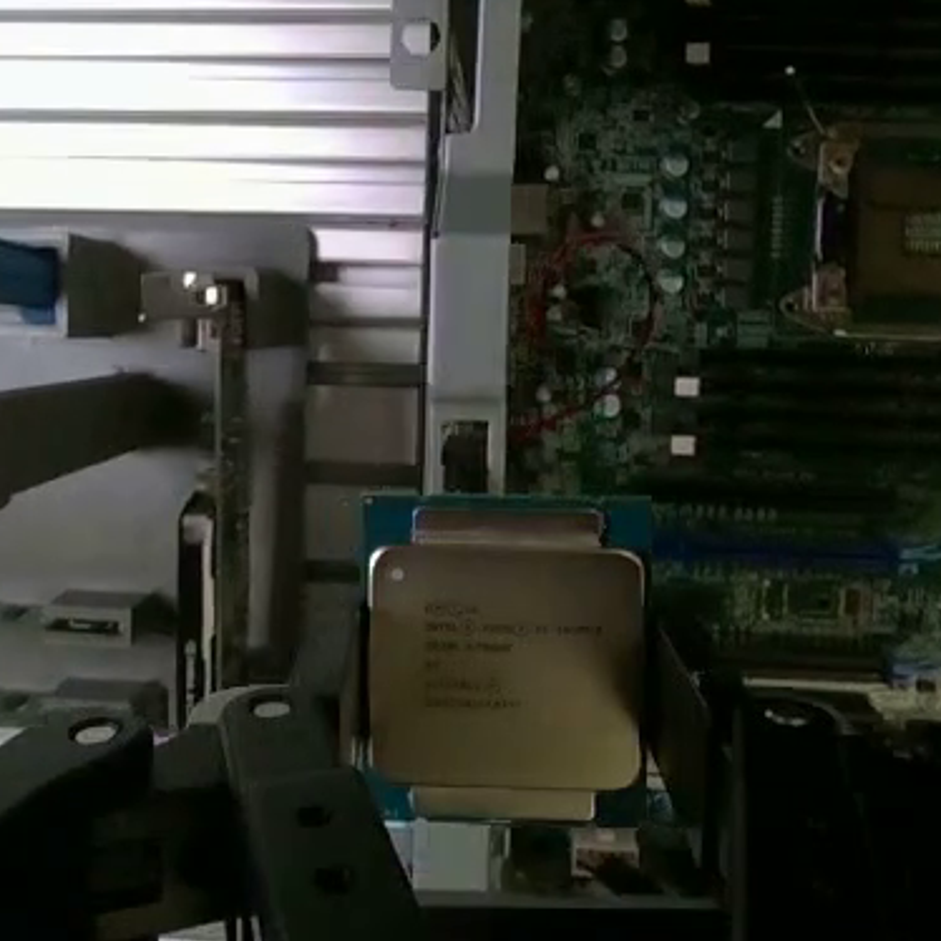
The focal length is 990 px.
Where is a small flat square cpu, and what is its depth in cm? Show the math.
Position in the image: (501, 678)
Opposite edges: (368, 663), (642, 671)
Size in pixels = √((642 - 368)² + (671 - 663)²) = 274 px
Actual size ≈ 3.8 cm
Depth = focal length × actual size / size in pixels = 990 × 3.8 / 274 = 13.7 cm
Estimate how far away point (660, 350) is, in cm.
36.3
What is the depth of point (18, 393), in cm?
28.8
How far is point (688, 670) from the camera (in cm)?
12.0
